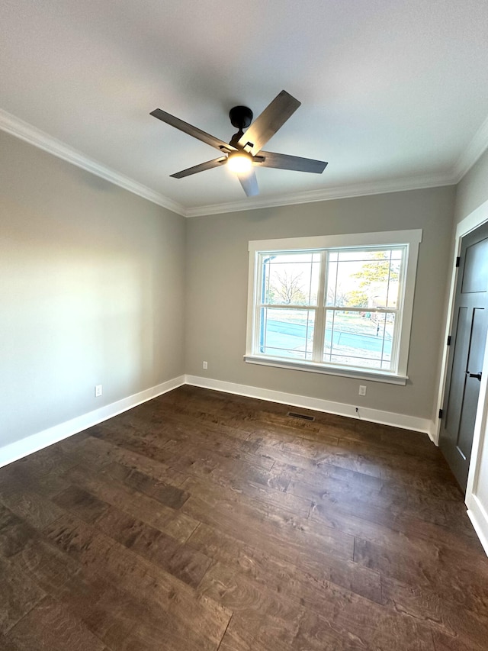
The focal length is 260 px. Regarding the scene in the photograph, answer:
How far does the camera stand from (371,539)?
5.09ft

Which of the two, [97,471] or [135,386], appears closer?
[97,471]

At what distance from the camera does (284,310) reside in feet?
11.5

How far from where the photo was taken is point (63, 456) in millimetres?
2244

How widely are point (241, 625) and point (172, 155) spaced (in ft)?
10.5

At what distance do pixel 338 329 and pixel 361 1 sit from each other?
2658mm

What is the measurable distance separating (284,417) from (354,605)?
6.29ft

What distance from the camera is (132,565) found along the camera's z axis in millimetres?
1361

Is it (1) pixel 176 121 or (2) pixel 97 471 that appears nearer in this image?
(1) pixel 176 121

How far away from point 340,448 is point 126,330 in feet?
8.94

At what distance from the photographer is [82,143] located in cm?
226

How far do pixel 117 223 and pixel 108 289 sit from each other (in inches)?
29.5

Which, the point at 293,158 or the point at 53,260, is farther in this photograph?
the point at 53,260

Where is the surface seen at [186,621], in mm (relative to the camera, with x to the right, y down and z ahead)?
(-255, 1311, 1135)

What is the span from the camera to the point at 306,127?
6.33ft

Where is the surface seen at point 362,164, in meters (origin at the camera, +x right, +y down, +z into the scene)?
(1.13, -1.54, 2.45)

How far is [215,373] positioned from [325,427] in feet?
5.81

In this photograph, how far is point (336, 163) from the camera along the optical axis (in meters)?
2.44

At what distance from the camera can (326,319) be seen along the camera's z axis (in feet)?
10.7

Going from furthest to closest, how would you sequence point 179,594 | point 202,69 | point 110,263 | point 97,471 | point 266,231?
point 266,231 → point 110,263 → point 97,471 → point 202,69 → point 179,594

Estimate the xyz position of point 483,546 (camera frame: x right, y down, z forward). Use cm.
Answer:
(142, 131, 152)

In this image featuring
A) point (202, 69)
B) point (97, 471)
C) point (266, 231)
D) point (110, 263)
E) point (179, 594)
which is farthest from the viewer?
point (266, 231)

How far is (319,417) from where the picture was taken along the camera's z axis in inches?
123
